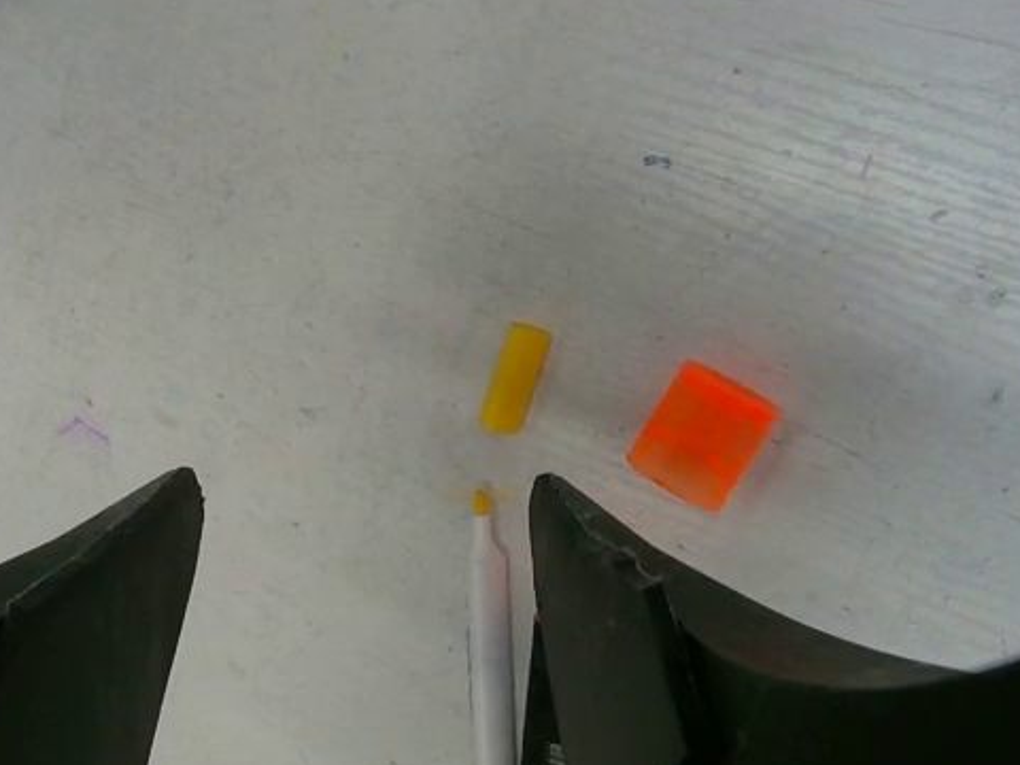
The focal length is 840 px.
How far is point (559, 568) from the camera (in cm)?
12.5
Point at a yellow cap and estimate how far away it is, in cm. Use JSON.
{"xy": [521, 360], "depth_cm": 23.2}
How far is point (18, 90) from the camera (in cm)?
30.5
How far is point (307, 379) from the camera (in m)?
0.270
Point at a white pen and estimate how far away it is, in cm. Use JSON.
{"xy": [489, 568], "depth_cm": 24.8}
